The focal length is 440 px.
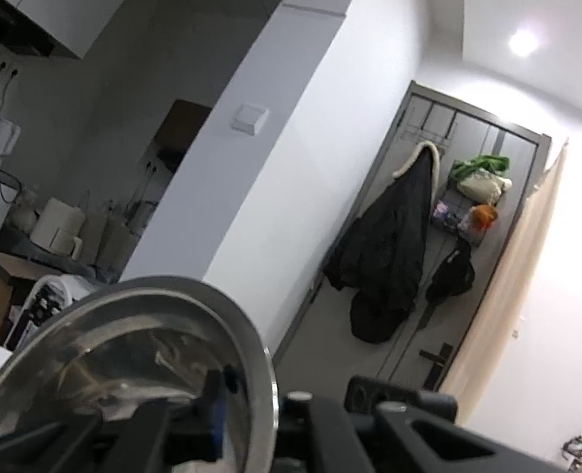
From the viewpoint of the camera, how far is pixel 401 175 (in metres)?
1.905

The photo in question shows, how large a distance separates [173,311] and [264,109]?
45.84 inches

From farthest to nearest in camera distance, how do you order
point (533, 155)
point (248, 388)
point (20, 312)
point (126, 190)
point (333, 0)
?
point (126, 190) → point (533, 155) → point (333, 0) → point (20, 312) → point (248, 388)

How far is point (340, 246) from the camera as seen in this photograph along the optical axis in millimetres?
1908

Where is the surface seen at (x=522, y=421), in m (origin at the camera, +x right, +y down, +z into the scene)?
(0.979, 0.720, 1.455)

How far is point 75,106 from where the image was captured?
2.418 m

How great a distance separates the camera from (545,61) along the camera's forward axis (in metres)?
1.634

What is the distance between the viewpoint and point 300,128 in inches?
50.75

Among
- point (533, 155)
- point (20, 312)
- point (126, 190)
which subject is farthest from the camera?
point (126, 190)

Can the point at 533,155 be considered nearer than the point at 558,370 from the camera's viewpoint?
No

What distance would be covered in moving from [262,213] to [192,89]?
153.5 centimetres

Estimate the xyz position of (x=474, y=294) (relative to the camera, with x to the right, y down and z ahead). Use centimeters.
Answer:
(78.6, 22.7, 169.2)

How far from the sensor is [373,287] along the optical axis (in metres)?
1.787

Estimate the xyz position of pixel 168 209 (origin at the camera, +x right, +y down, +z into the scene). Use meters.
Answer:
(-0.362, -0.084, 1.237)

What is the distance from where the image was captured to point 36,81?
210.6cm

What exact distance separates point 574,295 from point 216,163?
152.3 cm

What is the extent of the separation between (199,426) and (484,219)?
5.852 ft

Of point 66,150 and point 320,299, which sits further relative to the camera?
point 66,150

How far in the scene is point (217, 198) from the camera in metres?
1.200

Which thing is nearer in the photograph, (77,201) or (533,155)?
(533,155)

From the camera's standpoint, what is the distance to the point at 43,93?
7.159 feet

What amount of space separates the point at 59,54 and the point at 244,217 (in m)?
1.597

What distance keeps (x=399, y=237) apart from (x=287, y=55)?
2.886 ft
